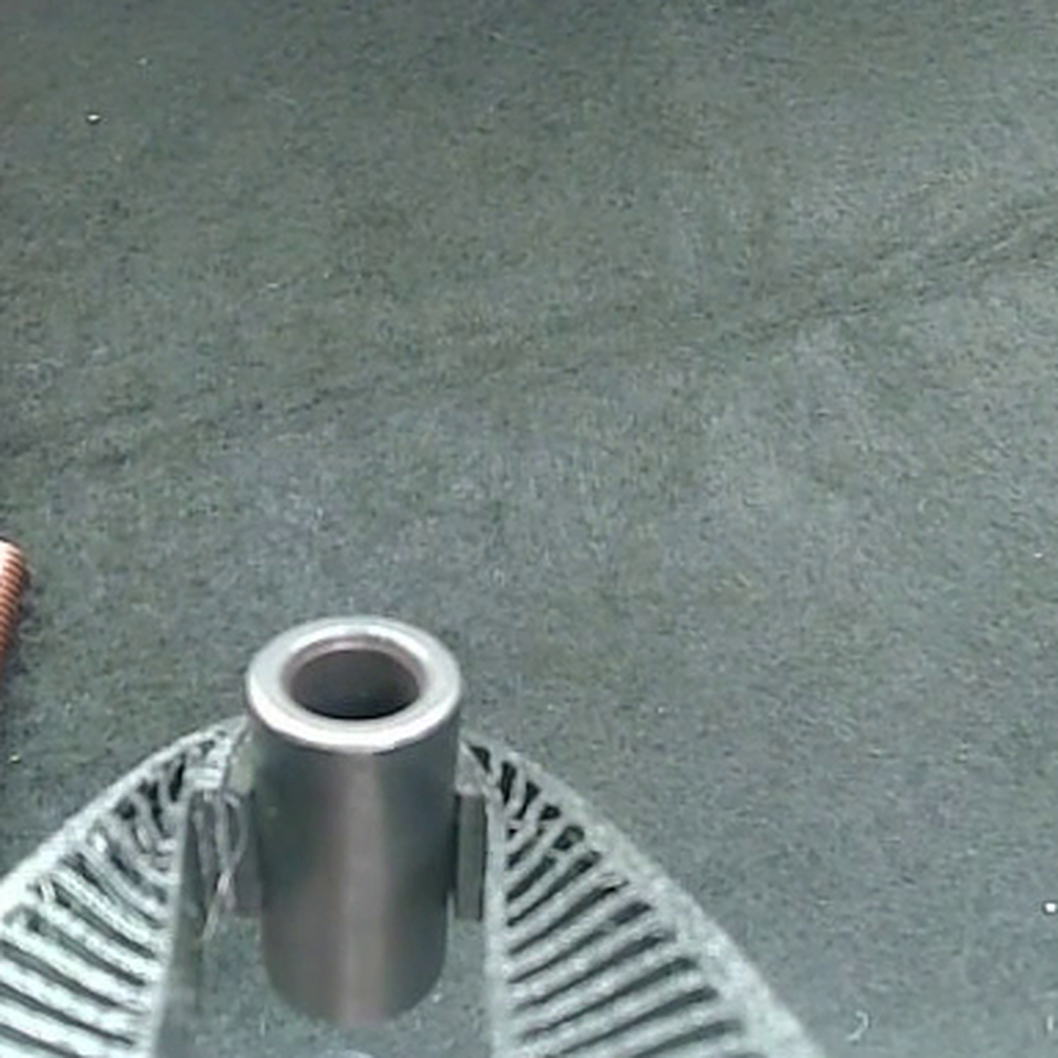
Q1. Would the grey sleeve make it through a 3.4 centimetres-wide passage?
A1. yes

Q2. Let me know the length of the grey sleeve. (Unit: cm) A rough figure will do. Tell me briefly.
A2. 4 centimetres or so.

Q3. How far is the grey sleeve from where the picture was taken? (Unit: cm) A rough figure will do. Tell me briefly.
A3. It's about 11 centimetres away.

